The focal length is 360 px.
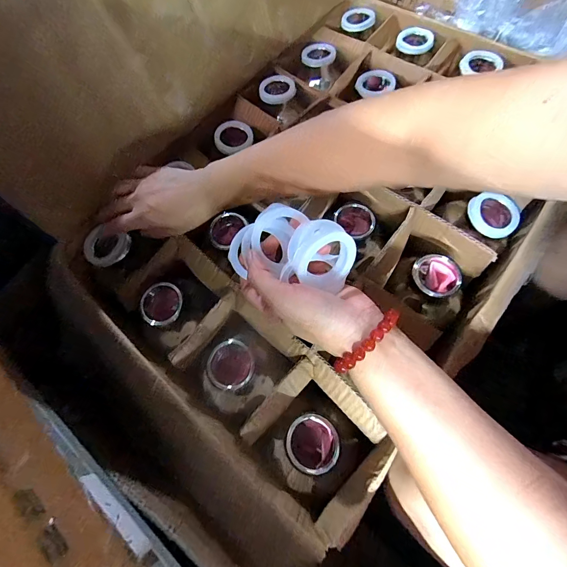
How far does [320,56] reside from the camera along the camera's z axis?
0.567m

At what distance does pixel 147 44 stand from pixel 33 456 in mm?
443

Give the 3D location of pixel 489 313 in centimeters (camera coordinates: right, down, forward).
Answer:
(21.5, 2.8, 38.3)

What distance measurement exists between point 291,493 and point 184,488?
0.202 m

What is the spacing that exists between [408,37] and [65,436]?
73.2 centimetres

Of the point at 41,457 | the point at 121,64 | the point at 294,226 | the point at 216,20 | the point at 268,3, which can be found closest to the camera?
the point at 41,457

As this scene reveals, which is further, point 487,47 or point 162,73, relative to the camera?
point 487,47

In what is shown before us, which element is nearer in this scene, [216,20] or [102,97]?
[102,97]

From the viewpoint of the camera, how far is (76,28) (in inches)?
13.99

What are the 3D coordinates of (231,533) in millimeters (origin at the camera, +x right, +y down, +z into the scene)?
(-70, 330, 513)

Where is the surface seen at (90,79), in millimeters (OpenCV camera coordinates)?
(-227, -242, 390)

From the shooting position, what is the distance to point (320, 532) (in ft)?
1.126

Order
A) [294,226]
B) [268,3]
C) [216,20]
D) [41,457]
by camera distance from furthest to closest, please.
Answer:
1. [268,3]
2. [216,20]
3. [294,226]
4. [41,457]

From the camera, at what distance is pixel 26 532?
0.150 metres

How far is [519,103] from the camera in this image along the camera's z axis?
0.218 meters

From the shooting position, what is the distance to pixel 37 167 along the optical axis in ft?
1.314

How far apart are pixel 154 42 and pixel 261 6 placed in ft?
0.624

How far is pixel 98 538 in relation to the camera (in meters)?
0.190

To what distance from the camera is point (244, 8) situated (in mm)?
475

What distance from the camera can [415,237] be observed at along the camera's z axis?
1.553 feet

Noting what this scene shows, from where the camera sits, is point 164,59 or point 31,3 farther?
point 164,59

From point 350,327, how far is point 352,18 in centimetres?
60.6

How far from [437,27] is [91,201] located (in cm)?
60.9
